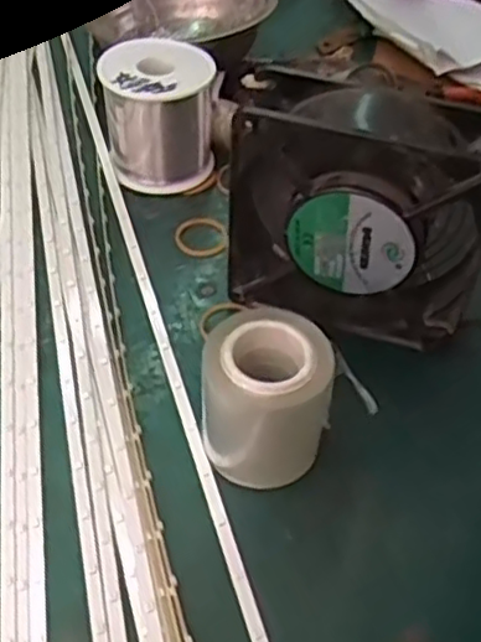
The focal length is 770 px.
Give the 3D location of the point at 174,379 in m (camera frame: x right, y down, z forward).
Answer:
(-0.032, 0.029, 0.377)

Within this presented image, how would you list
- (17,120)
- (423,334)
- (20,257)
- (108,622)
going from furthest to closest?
(17,120) > (20,257) > (423,334) > (108,622)

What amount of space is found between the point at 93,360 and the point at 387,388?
0.484 ft

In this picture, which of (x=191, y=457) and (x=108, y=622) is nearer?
(x=108, y=622)

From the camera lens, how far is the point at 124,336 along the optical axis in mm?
393

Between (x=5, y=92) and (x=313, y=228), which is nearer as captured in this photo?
(x=313, y=228)

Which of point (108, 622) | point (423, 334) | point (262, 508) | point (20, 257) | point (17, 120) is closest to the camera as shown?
point (108, 622)

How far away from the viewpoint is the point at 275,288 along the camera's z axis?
1.330ft

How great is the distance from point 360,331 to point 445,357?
0.150 feet

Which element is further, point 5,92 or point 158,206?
point 5,92

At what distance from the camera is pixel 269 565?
315mm

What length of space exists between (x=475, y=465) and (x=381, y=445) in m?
0.045

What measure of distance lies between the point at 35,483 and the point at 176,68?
0.819ft

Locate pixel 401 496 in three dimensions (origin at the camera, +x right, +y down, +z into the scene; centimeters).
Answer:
(7.4, 8.1, 34.8)

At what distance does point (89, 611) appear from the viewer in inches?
11.82

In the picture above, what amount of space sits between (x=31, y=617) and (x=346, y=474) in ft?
0.490

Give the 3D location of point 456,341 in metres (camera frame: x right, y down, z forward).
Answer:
(0.112, 0.011, 0.395)

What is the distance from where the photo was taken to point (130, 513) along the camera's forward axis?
326 millimetres

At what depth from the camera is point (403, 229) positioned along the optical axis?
34.3 centimetres

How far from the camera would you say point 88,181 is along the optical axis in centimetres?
47.4

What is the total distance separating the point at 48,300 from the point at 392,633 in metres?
0.237

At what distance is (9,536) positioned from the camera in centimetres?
32.0

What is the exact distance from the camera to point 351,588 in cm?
31.5
